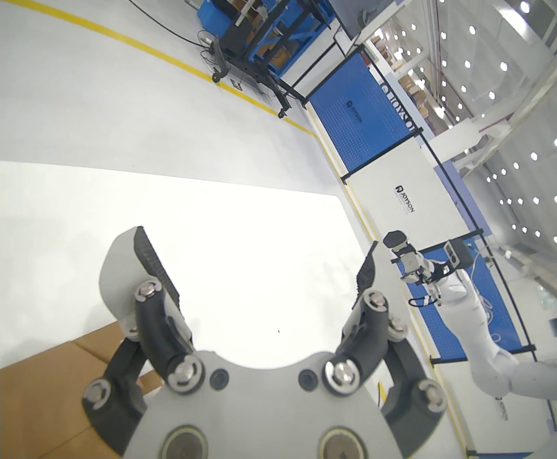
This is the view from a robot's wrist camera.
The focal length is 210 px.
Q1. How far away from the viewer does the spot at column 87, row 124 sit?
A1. 89.0 cm

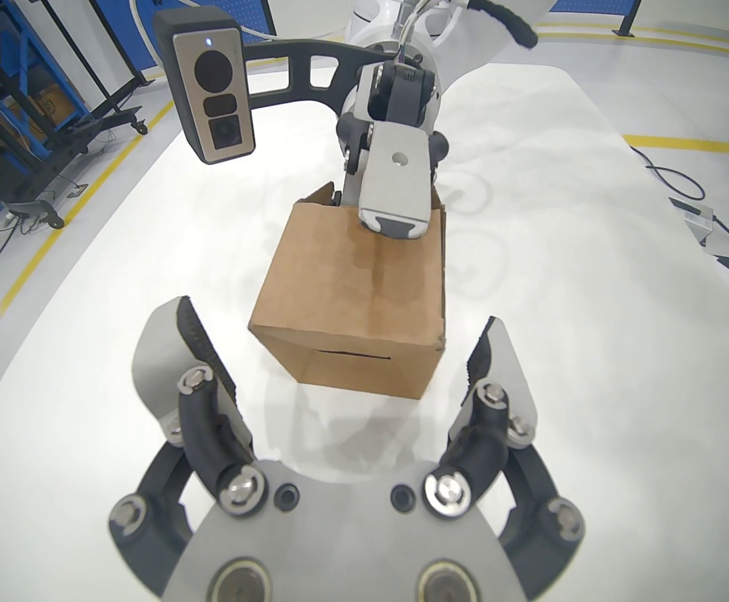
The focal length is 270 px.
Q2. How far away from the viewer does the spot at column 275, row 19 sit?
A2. 219.3 cm

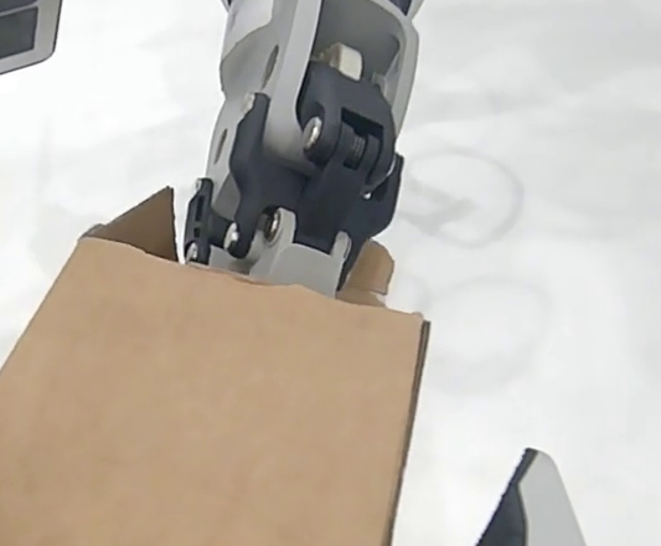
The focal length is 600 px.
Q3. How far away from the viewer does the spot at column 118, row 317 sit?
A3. 11.6 cm

